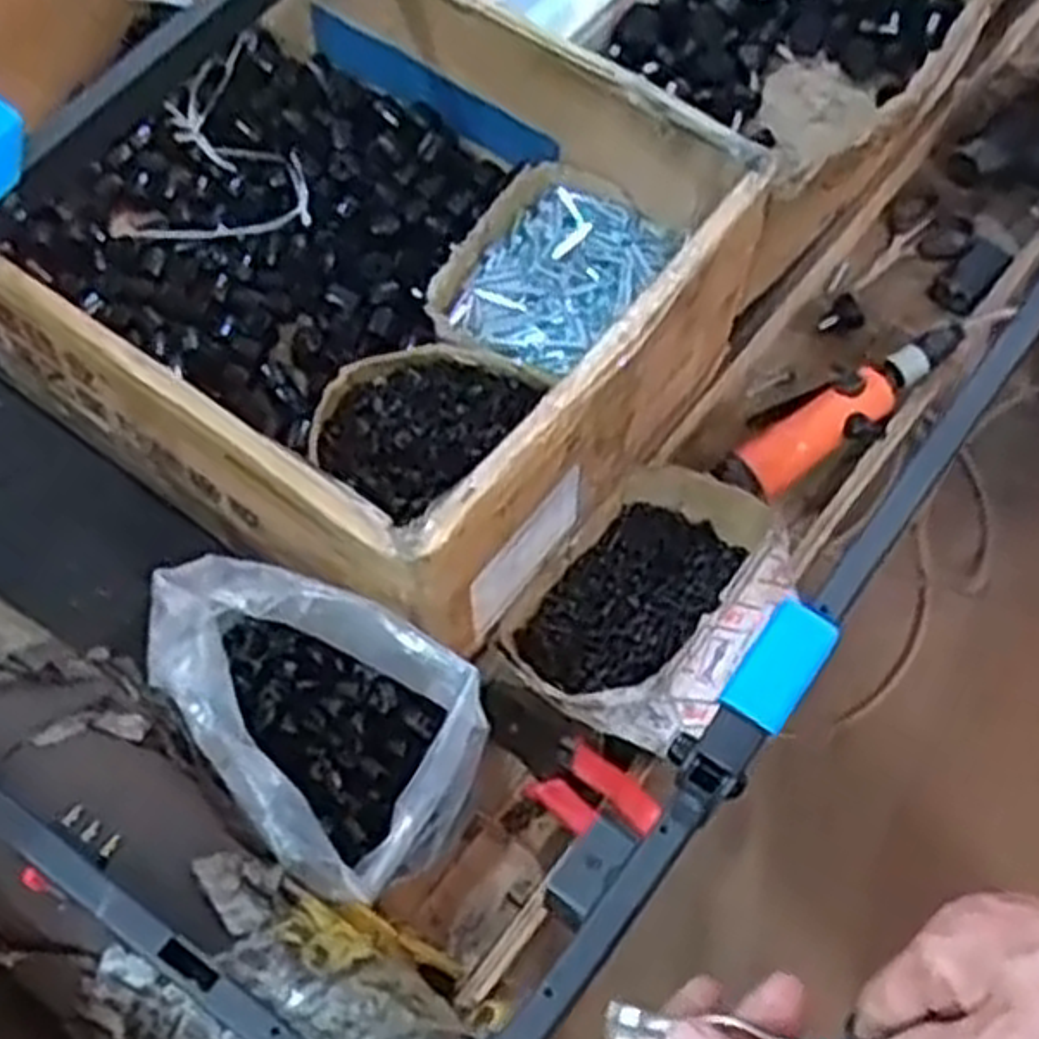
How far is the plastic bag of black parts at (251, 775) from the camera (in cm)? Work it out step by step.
Endpoints: (317, 581), (317, 893)
Physical span ≈ 16.7 cm
Span in pixels = 893 - 581 = 312 px
Focal length ≈ 1250 px
Depth = focal length × physical span / span in pixels = 1250 × 16.7 / 312 = 66.9 cm
